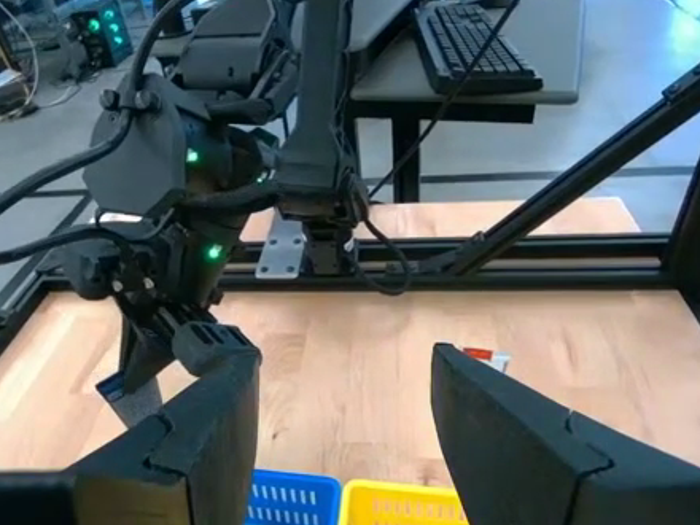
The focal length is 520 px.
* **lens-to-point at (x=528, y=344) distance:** 19.9 inches
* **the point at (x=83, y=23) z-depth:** 161.8 inches
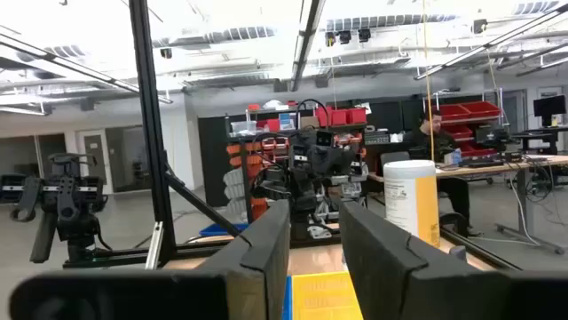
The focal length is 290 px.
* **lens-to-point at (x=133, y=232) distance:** 146.4 inches
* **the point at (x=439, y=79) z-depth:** 198.2 inches
